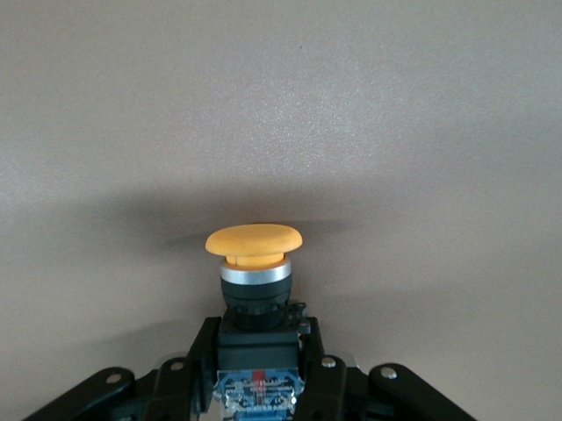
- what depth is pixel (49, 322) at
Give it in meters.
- 0.160 meters
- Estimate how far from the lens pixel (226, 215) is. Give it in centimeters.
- 15.7 centimeters
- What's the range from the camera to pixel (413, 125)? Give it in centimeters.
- 15.5 centimeters
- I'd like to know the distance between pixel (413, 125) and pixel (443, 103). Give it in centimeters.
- 1.7 centimeters
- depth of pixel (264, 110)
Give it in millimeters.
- 151 millimeters
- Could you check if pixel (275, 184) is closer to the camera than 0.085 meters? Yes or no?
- No
